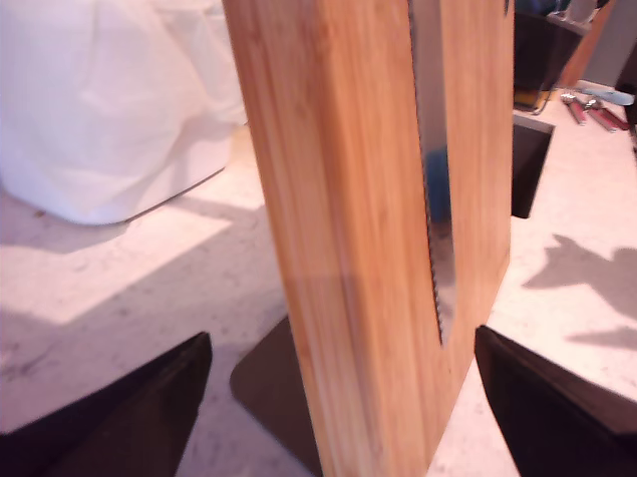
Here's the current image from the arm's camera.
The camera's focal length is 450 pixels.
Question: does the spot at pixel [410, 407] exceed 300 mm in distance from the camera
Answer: No.

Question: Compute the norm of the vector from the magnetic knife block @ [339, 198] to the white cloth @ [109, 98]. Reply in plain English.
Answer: Roughly 236 mm in a straight line.

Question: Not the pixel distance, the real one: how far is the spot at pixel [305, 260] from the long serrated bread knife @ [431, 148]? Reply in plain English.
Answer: I'd say 76 mm.

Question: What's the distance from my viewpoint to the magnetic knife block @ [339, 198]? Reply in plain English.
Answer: 127 mm or so.

